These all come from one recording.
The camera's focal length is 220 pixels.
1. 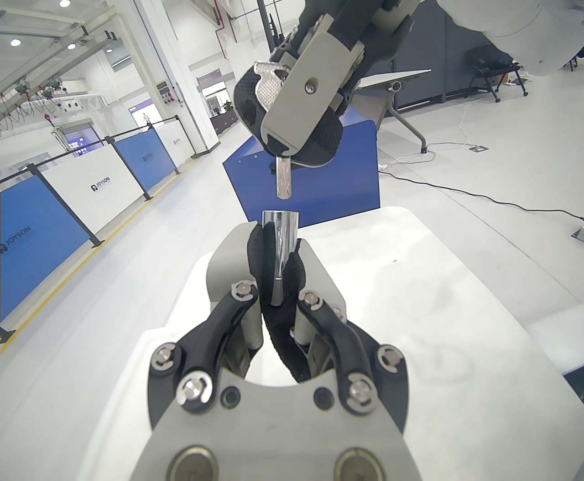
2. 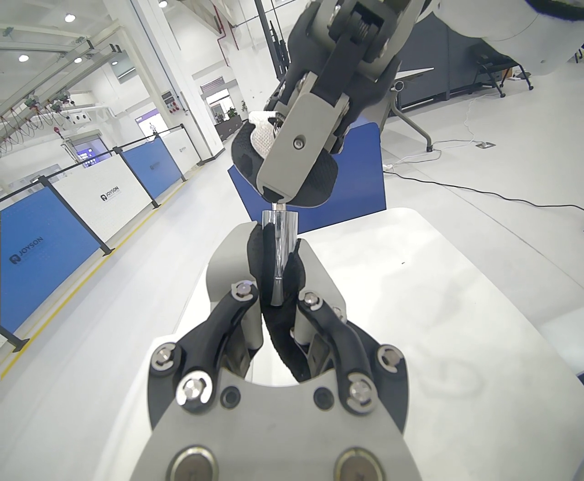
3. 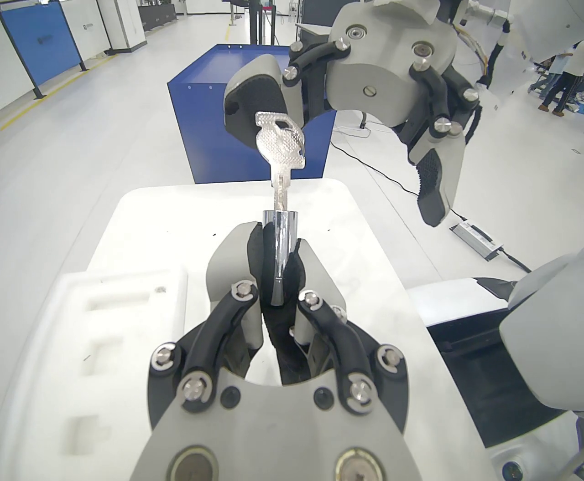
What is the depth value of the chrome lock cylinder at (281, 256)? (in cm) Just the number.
11

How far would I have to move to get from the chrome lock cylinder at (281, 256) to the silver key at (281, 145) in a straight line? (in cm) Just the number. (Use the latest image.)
6

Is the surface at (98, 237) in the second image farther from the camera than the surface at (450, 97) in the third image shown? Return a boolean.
True

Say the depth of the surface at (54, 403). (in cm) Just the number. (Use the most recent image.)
24

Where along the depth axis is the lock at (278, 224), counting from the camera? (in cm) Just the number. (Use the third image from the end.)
12

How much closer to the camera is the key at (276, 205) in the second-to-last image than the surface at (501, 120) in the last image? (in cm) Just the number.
267

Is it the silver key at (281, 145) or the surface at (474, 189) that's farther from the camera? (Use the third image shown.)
surface at (474, 189)

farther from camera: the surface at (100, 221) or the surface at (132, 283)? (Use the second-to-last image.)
surface at (100, 221)

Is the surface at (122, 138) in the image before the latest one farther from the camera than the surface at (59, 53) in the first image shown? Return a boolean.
True

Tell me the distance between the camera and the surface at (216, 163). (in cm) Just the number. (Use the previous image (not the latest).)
556

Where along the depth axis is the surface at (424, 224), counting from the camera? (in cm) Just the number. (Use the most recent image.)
140

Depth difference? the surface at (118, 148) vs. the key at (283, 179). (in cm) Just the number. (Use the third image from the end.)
344

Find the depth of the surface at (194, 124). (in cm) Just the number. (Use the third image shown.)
56

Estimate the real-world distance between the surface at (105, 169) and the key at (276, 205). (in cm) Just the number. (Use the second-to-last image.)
429

